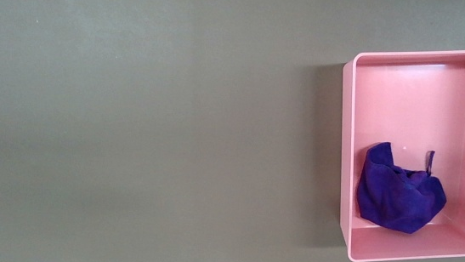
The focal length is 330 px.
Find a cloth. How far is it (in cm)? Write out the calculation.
Pixel: (399, 199)
Edges: (360, 180), (445, 197)
Span in pixels = sqrt((445 - 360)^2 + (197 - 180)^2) = 87 px
True span ≈ 15.5 cm
Depth = focal length * true span / span in pixels = 330 * 15.5 / 87 = 58.8 cm
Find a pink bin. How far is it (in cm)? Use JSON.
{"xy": [348, 154], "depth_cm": 52.1}
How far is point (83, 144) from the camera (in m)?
0.56
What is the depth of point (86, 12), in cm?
51.2
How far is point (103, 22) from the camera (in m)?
0.52
